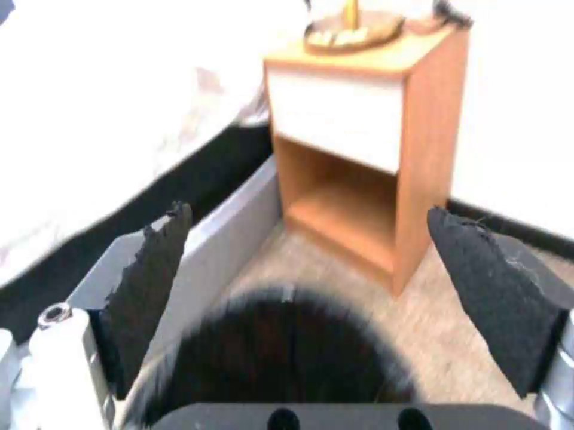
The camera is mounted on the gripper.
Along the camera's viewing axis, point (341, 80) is 60 centimetres out.
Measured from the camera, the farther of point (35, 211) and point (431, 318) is point (431, 318).
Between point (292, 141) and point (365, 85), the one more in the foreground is point (365, 85).
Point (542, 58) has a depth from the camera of 63 centimetres.
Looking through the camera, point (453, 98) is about 70 centimetres away.
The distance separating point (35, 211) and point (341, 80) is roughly 60 centimetres.
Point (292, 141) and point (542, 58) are 60 centimetres apart.
